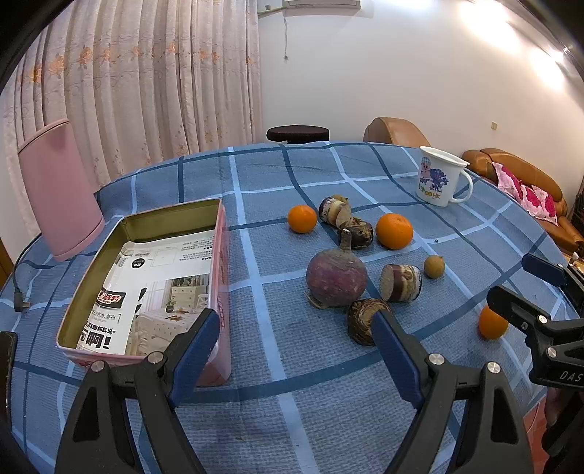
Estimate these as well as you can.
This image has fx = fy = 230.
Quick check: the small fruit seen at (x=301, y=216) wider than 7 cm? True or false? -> False.
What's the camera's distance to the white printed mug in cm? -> 31.3 cm.
